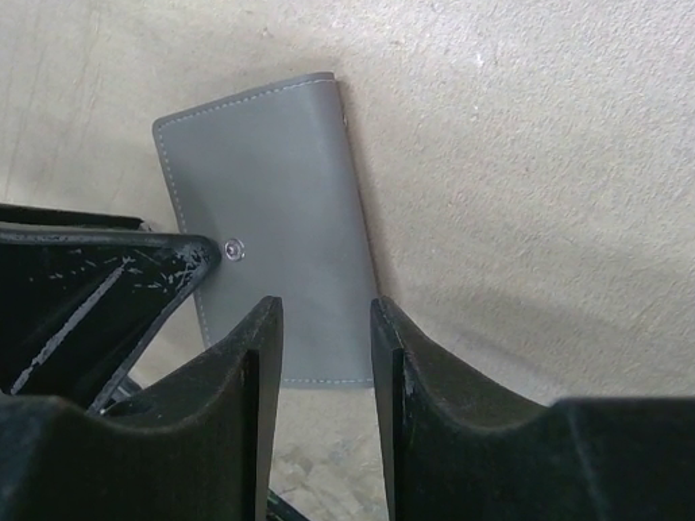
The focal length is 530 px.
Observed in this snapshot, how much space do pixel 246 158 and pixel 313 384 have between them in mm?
82

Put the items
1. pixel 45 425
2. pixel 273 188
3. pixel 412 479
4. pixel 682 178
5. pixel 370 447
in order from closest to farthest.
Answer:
pixel 45 425
pixel 412 479
pixel 682 178
pixel 273 188
pixel 370 447

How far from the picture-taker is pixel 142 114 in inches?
8.94

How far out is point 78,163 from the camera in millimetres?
257

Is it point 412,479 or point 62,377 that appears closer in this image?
point 412,479

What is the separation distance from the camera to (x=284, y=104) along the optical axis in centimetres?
16.8

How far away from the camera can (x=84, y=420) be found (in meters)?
0.038

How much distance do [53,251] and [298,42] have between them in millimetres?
104

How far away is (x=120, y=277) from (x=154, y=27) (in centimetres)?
11.4

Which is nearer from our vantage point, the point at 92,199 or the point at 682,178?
the point at 682,178

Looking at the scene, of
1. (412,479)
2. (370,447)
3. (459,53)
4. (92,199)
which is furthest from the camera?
(92,199)

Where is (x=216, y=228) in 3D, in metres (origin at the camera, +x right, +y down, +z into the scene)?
(-0.047, -0.012, 0.190)

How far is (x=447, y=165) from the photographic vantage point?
16.4cm

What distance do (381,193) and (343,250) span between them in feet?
0.077

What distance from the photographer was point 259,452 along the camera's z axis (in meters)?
0.098

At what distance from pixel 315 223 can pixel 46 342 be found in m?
0.086

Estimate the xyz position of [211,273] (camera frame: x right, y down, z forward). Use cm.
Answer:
(-4.9, 0.5, 19.1)

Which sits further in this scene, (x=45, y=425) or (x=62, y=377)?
(x=62, y=377)

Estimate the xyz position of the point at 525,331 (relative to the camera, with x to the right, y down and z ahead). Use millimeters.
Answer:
(54, 22, 164)

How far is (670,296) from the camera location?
5.59 inches

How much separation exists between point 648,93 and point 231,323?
0.150 metres

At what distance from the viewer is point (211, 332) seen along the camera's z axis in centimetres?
20.4

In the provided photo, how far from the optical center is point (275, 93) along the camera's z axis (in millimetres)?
169
